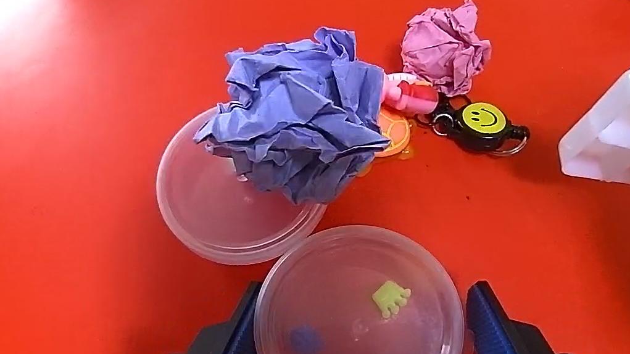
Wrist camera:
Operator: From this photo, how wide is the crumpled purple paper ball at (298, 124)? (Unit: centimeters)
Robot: 4.6 cm
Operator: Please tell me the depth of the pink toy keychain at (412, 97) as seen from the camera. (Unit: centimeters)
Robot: Somewhere near 13.9 cm.
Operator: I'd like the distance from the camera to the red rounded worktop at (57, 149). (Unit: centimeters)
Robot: Approximately 13.5 cm.
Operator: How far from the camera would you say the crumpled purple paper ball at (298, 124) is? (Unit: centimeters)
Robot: I'd estimate 9.8 cm.
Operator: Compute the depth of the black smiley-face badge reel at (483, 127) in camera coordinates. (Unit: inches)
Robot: Close to 6.1 in.
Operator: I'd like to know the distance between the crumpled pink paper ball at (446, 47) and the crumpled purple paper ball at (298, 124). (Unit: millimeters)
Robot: About 85 mm.
